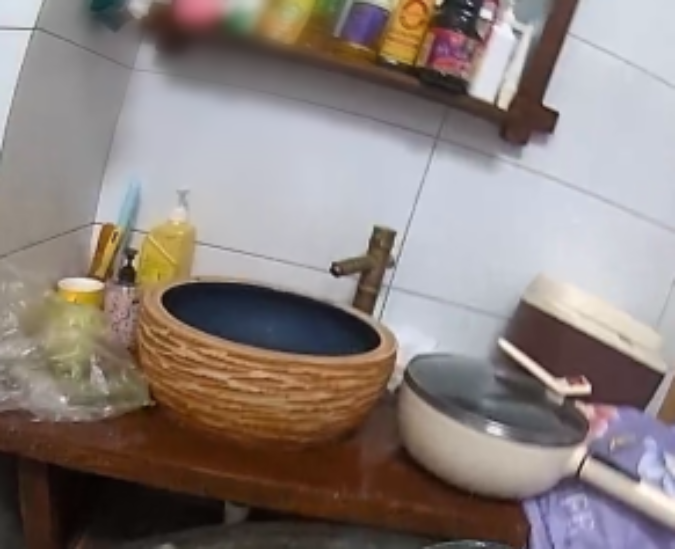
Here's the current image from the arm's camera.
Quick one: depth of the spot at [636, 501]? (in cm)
66.3 centimetres.

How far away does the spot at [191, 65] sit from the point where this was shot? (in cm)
103.2 centimetres.

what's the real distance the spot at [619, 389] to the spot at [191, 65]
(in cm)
96.9 centimetres.

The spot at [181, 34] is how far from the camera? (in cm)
97.1 centimetres.

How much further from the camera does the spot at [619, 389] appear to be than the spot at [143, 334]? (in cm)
13.9 centimetres.

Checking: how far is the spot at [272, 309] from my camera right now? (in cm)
100.3 centimetres.

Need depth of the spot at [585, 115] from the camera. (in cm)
106.6 centimetres.

